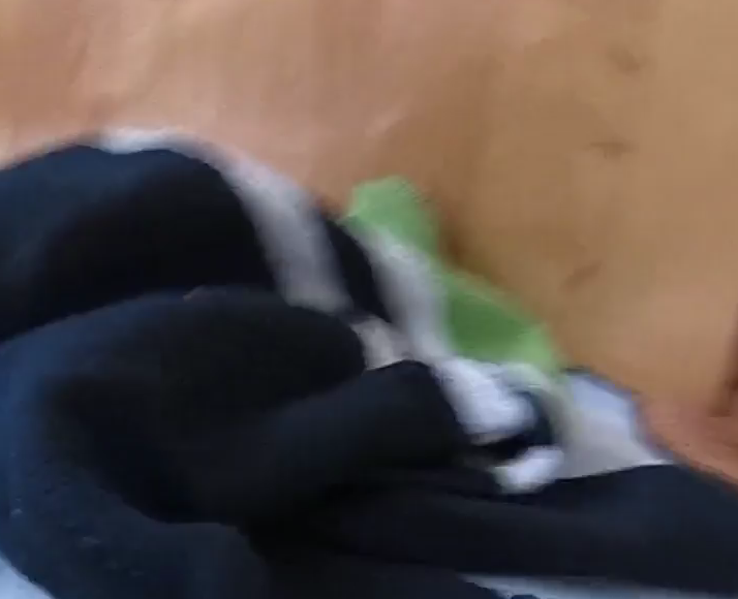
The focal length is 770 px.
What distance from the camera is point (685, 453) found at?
0.296 metres

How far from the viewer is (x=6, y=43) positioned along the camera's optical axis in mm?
526

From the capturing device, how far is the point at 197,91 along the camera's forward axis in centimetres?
47.1

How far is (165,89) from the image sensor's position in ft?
1.573

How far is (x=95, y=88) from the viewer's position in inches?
19.69

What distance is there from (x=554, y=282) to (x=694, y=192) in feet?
0.291

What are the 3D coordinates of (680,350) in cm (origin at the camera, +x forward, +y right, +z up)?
(36.7, 15.8, -2.1)

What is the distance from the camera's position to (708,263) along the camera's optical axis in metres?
0.361

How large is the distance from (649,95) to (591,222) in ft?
0.245

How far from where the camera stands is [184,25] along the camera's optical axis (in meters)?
0.470

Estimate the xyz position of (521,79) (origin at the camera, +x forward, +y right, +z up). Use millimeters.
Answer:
(399, 83, 120)

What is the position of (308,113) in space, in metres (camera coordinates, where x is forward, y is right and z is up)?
(0.445, -0.033, 0.110)

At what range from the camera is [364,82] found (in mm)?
431

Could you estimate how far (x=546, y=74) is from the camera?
0.393m
